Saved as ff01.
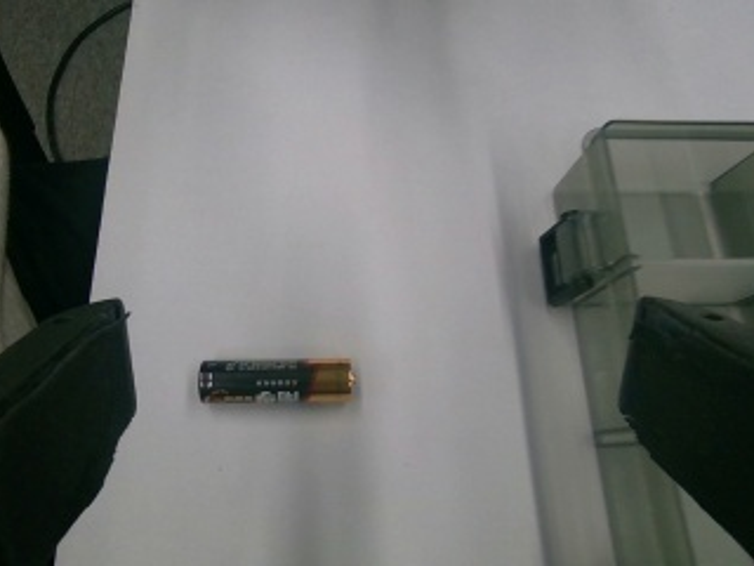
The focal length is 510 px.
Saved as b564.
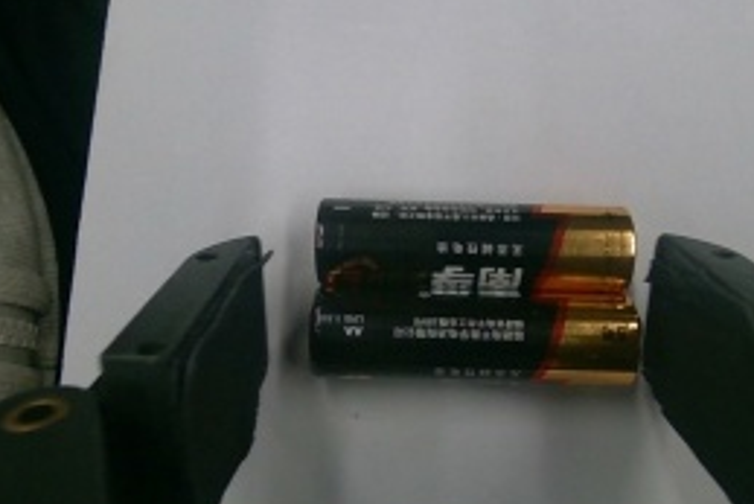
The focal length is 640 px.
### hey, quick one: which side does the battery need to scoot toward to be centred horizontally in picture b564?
left

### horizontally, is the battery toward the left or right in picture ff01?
left

